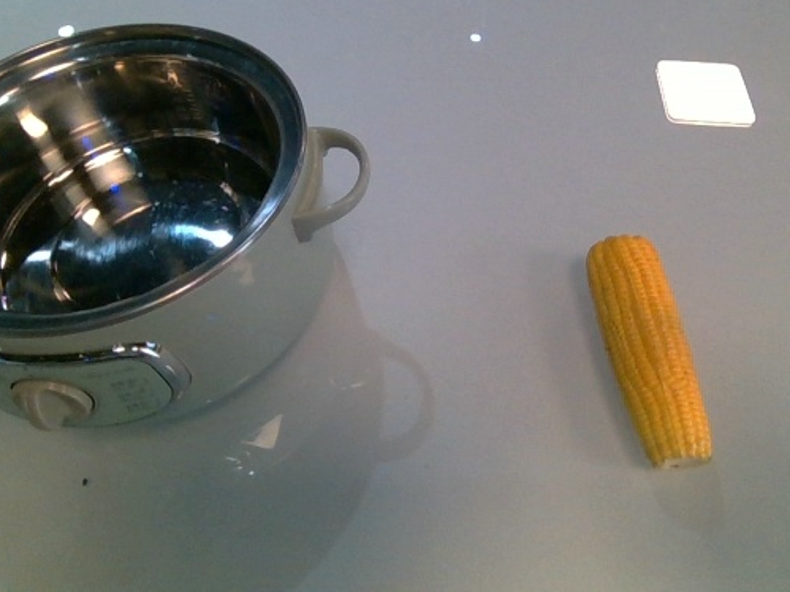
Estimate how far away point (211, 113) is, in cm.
43.7
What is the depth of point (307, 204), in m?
0.359
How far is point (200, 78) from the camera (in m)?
0.447
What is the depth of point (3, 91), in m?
0.405
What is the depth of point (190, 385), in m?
0.347
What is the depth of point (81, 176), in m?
0.440
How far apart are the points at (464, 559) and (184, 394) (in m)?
0.189
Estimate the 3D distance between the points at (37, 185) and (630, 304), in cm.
42.5
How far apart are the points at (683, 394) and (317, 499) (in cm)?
23.9
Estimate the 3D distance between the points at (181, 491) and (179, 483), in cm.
1.1
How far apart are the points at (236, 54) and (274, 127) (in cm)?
7.1
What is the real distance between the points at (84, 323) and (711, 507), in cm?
37.6
